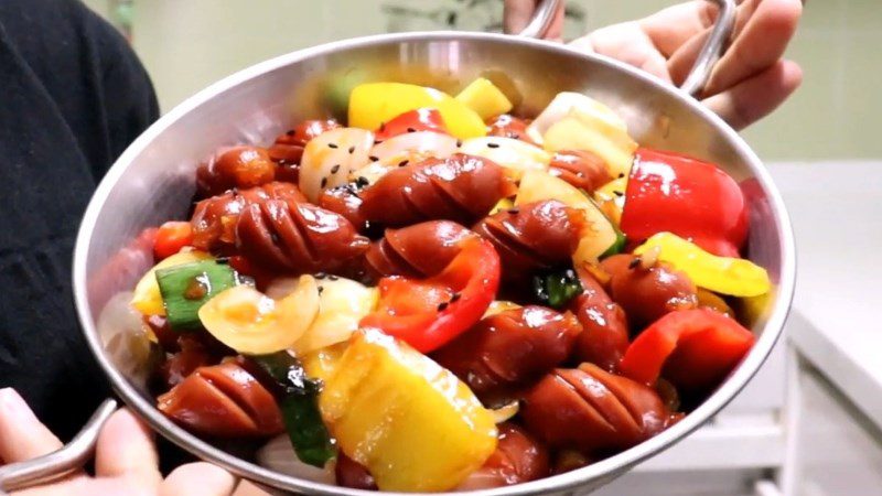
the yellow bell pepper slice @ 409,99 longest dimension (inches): 2
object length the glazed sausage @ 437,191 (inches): 2
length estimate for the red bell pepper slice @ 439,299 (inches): 2
